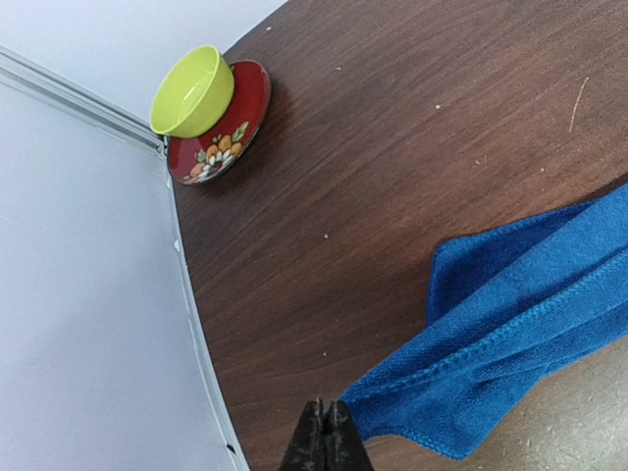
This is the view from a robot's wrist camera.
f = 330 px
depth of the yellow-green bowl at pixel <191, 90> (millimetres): 351
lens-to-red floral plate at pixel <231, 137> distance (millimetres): 321
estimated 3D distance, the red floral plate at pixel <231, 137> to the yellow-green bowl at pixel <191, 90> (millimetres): 105
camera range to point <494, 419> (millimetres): 159
